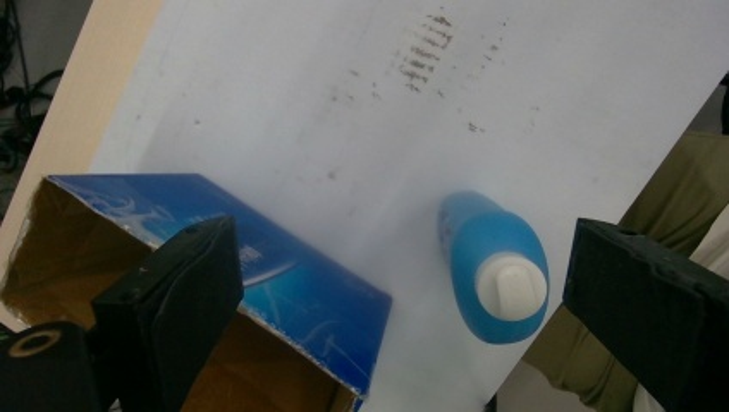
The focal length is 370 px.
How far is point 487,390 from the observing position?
15.05 inches

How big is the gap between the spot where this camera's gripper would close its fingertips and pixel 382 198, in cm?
26.2

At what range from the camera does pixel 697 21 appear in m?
0.322

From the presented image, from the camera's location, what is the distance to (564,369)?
19.48 inches

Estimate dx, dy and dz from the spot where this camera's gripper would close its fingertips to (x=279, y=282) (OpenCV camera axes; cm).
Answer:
(-7.3, 4.9, 16.5)

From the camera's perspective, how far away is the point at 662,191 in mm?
446

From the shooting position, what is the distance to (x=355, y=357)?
0.248 meters

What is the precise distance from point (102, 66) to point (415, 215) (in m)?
0.381

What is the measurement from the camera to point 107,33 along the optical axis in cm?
40.3

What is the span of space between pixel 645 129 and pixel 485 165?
0.144 meters

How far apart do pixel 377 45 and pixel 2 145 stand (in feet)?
4.757

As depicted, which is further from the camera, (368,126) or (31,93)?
(31,93)

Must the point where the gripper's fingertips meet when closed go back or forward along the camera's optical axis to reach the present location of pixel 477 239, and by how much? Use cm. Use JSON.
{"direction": "forward", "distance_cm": 9.1}

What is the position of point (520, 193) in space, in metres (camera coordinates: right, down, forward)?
(0.149, -0.013, 0.357)

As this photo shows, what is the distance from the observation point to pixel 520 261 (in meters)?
0.178

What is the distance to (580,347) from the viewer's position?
479mm

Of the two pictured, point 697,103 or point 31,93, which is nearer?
point 697,103

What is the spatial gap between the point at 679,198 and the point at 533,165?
23.3 cm

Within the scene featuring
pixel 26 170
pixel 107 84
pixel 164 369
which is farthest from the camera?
pixel 26 170

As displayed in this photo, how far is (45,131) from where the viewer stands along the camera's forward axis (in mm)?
438

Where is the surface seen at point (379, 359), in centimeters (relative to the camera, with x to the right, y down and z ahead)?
(1.5, 16.2, 39.4)

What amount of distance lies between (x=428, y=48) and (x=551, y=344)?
407mm

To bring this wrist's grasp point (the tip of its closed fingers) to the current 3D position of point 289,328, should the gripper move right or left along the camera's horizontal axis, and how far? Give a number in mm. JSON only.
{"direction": "left", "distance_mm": 57}

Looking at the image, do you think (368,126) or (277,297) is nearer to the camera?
(277,297)

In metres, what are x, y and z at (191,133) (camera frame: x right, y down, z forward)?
(-0.185, -0.079, 0.397)

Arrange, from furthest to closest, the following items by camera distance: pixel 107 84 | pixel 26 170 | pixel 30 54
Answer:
pixel 30 54 → pixel 26 170 → pixel 107 84

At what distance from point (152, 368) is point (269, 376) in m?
0.294
